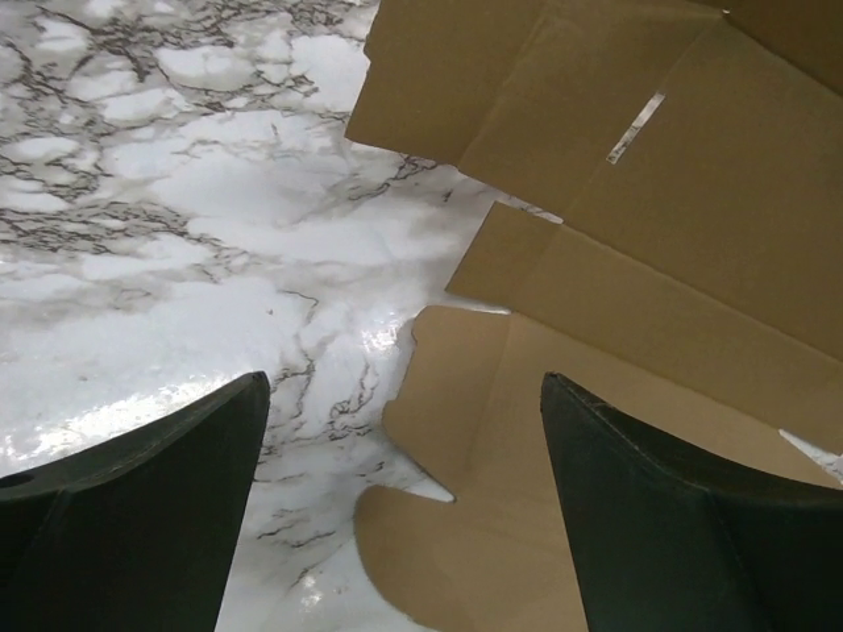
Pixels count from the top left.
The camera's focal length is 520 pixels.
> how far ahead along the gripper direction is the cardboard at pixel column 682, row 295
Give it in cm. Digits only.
8.3
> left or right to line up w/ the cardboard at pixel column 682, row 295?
right
